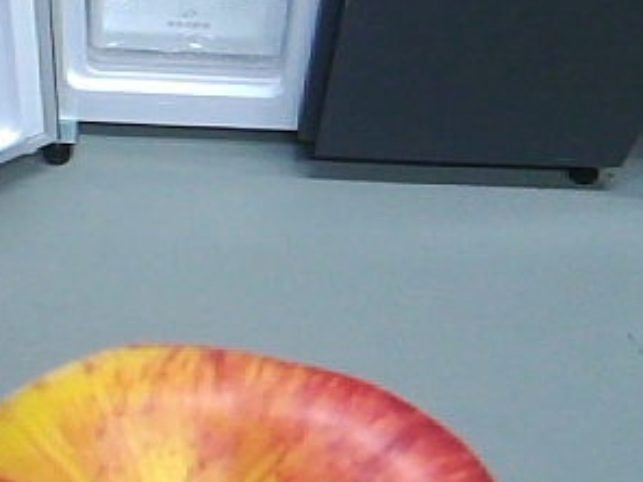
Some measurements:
Need depth of the spot at pixel column 331, row 318 from the camera. Round it.

Its depth is about 147 centimeters.

Depth of the spot at pixel column 46, row 326 from the viewer? Round it.

It's 139 centimeters away.

What depth does the camera see the spot at pixel column 168, row 140 at? Round it.

It's 166 centimeters away.

Using depth, how far is the spot at pixel column 396, row 320 from the spot at pixel column 46, row 326? Round it.

It's about 47 centimeters.

Can you estimate how far the spot at pixel column 331, row 318 is from the spot at pixel column 101, row 415? Round it.

137 centimeters

Say the depth of the spot at pixel column 622, row 109. Round it.

160 centimeters from the camera.

